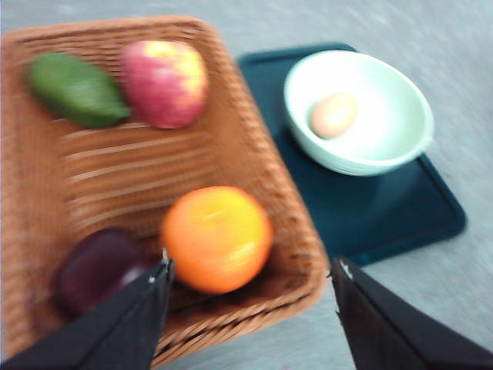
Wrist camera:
If you're looking at the green fruit seen at <74, 88> in the image and want to look at the red-and-yellow apple next, which way do you shift your gaze, left or right?
Answer: right
Which direction, right or left, is a sideways-moving arm going if it passes over the red-and-yellow apple before the egg seen at <334, 113>?
Answer: right
Measuring in pixels up from the bottom edge of the photo, is the red-and-yellow apple at a greater height than the orange seen at <216, 235>?
Answer: yes
From the camera's view, can you rule out the green fruit seen at <74, 88> being to the left of the orange seen at <216, 235>?
Answer: no
Which fits the blank to make this false, farther from or closer to: 'the egg seen at <334, 113> is ___ the camera than the orange seen at <216, 235>'?
Answer: closer to
To make the egg seen at <334, 113> as far from the camera as the orange seen at <216, 235>, which way would the egg seen at <334, 113> need to move, toward the camera or away from the camera?
Answer: toward the camera
